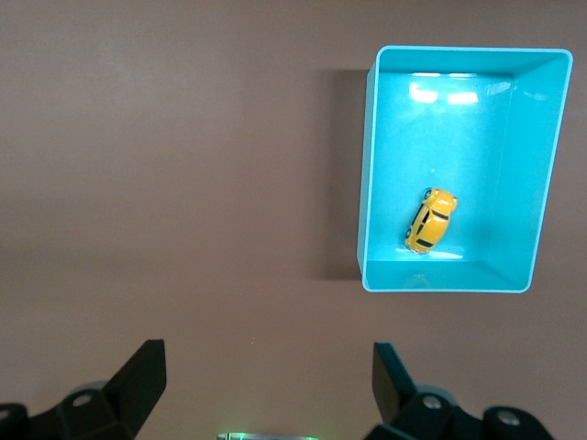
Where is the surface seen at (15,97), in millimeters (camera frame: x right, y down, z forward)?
(-422, -186, 528)

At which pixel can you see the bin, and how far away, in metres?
[367, 165], 0.490 metres

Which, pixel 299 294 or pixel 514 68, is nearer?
pixel 514 68

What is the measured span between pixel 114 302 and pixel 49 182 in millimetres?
222

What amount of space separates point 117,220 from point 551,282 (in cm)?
74.1

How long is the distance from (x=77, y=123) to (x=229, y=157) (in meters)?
0.24

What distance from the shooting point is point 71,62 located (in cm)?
51.9

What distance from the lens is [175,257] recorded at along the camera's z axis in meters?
0.59

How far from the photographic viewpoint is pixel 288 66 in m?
0.52

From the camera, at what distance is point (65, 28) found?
1.667 feet

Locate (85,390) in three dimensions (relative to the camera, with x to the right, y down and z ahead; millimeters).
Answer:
(-66, 53, 110)

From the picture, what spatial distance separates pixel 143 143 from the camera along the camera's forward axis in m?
0.55

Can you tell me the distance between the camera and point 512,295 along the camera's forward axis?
613mm

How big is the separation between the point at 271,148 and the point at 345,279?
0.25m

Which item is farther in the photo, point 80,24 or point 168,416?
point 168,416

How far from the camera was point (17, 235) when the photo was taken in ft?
1.89

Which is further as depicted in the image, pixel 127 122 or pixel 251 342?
pixel 251 342

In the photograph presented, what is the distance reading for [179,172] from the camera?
0.56 meters
